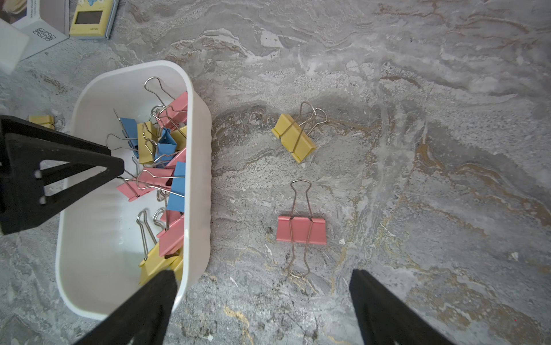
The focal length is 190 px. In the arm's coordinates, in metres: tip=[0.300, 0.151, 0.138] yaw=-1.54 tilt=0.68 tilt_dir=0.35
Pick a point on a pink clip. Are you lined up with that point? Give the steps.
Pink clip: pixel (301, 230)
Going straight down, the gripper lands at: (291, 241)
Offset right in the image ≈ 0.009 m
Offset up in the image ≈ 0.011 m
Image right, in the arm's axes = (cos(yaw), sin(yaw)) = (cos(-1.54), sin(-1.54)) = (0.031, -1.000)
Image up, in the arm's axes = (-sin(yaw), cos(yaw)) = (1.000, 0.031)
Move = offset right × image right + offset up × image up = 0.009 × (0.031, -1.000) + 0.011 × (1.000, 0.031) = (0.011, -0.009) m
Target = tip + move = (0.300, 0.151) + (0.011, -0.009) = (0.311, 0.142) m
Distance to move = √(0.011² + (-0.009)²) = 0.014 m
Lined up (within 0.02 m)? 0.014 < 0.02, so yes
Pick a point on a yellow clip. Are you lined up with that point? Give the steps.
Yellow clip: pixel (293, 137)
Going straight down, the gripper lands at: (291, 241)
Offset right in the image ≈ 0.004 m
Offset up in the image ≈ 0.105 m
Image right, in the arm's axes = (cos(yaw), sin(yaw)) = (cos(-1.54), sin(-1.54)) = (0.031, -1.000)
Image up, in the arm's axes = (-sin(yaw), cos(yaw)) = (1.000, 0.031)
Move = offset right × image right + offset up × image up = 0.004 × (0.031, -1.000) + 0.105 × (1.000, 0.031) = (0.105, -0.001) m
Target = tip + move = (0.300, 0.151) + (0.105, -0.001) = (0.405, 0.150) m
Distance to move = √(0.105² + (-0.001)²) = 0.105 m
Lined up (within 0.02 m)? 0.105 ≥ 0.02, so no
